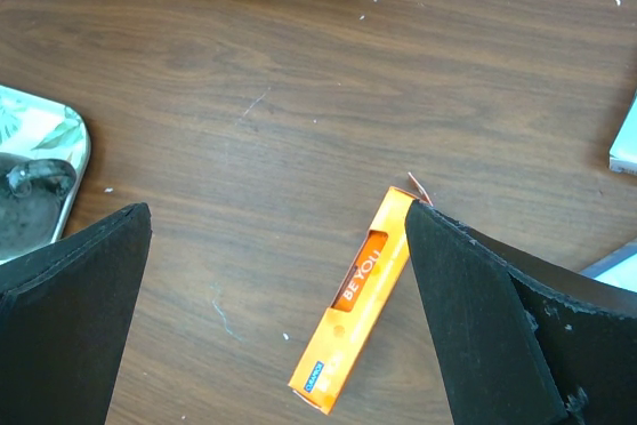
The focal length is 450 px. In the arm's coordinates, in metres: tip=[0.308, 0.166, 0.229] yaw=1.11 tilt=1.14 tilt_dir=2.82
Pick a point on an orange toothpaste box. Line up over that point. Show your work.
Orange toothpaste box: at (321, 374)
Spot straight below the gripper: (359, 242)
Gap right in the image ≈ -0.027 m
Gap up in the image ≈ -0.089 m
Image right, in the arm's axes = (cos(yaw), sin(yaw)) = (cos(1.11), sin(1.11)) = (0.445, 0.896)
Image up, in the arm's axes = (-sin(yaw), cos(yaw)) = (-0.896, 0.445)
Move = gap right × image right + gap up × image up = -0.027 × (0.445, 0.896) + (-0.089) × (-0.896, 0.445) = (0.068, -0.064) m
Target = tip + move = (0.308, 0.166) + (0.068, -0.064) = (0.376, 0.102) m
Length of the move = √(0.068² + (-0.064)²) = 0.093 m
Lined up before the move (within 0.02 m)? 0.093 ≥ 0.02, so no
